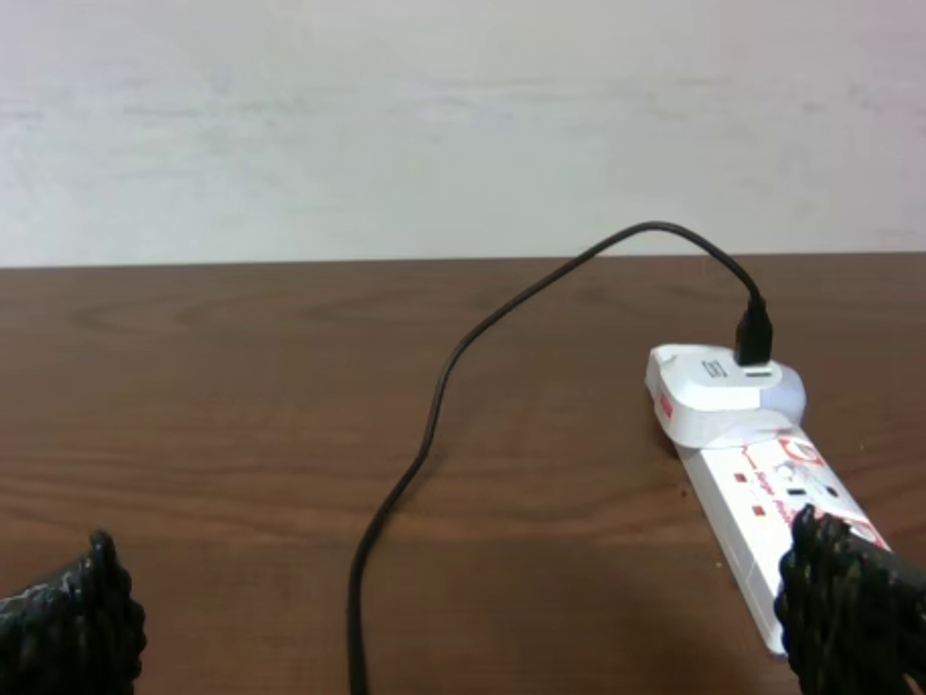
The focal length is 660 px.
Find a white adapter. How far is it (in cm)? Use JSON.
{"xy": [728, 406], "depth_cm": 32.3}
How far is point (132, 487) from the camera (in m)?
0.363
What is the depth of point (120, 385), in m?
0.452
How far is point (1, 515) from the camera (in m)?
0.346
